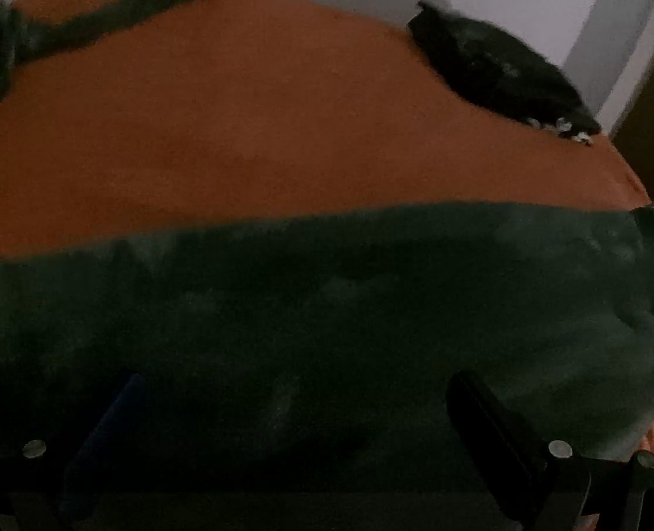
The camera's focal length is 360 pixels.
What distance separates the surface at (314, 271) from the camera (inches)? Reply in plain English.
The distance between the lens and the surface at (314, 271) is 6.4 in.
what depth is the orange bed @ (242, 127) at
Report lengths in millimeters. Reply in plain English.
The z-distance from the camera to the orange bed @ (242, 127) is 255 mm.
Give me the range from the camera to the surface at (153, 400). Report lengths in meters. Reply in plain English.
The surface at (153, 400) appears at a camera distance of 0.110 m.
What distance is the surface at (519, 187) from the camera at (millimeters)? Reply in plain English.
The estimated depth of the surface at (519, 187) from the camera is 324 mm.
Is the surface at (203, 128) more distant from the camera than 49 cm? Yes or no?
No
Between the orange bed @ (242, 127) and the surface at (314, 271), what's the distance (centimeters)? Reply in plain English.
The orange bed @ (242, 127) and the surface at (314, 271) sit about 15.2 cm from each other.
